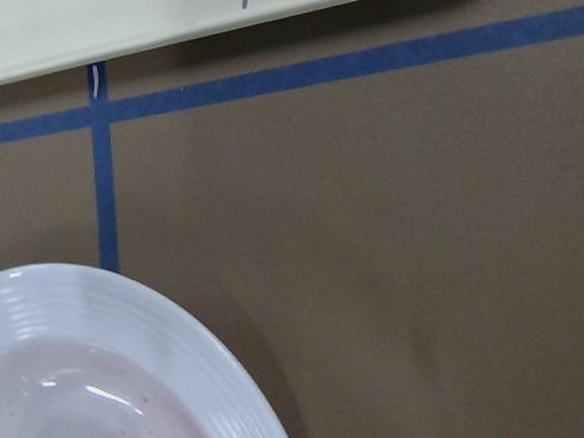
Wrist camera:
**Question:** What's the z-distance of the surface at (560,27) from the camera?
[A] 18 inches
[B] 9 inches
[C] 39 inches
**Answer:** B

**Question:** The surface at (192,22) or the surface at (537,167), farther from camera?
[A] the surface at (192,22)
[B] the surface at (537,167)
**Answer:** A

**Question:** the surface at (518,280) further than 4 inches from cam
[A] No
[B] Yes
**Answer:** B

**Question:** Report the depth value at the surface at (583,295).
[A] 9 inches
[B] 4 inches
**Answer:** A

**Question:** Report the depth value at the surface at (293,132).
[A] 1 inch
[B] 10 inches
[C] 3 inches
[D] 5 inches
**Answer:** B

